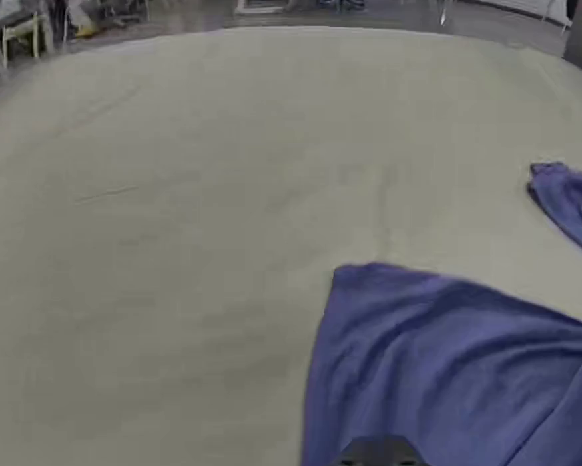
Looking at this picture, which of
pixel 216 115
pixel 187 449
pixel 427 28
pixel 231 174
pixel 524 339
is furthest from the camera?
pixel 427 28

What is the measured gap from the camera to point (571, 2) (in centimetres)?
325.0

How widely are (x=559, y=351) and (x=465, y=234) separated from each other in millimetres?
159

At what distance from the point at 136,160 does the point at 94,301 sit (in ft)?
0.796

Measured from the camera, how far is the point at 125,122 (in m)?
0.607

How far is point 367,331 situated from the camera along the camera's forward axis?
28.9 centimetres

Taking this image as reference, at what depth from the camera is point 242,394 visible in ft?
0.844

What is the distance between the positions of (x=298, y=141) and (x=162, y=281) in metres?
0.280

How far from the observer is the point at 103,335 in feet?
0.984

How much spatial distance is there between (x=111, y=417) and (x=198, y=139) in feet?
1.294

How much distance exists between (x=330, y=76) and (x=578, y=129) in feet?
1.705

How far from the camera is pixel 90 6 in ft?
11.487

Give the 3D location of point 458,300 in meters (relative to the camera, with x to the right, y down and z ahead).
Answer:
(0.144, 0.057, 0.301)

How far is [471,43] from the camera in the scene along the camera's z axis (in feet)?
3.505

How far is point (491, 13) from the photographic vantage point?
17.780 ft

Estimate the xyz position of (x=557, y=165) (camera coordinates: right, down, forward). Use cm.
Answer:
(37.8, -10.9, 45.3)

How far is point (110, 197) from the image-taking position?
447mm

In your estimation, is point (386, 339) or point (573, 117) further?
point (573, 117)

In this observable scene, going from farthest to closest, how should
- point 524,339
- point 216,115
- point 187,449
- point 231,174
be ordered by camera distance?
point 216,115 > point 231,174 > point 524,339 > point 187,449

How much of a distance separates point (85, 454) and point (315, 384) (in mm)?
182

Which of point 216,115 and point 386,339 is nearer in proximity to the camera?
point 386,339

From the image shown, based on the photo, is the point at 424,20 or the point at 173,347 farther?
the point at 424,20

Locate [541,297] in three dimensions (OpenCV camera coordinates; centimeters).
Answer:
(23.6, 5.8, 30.2)
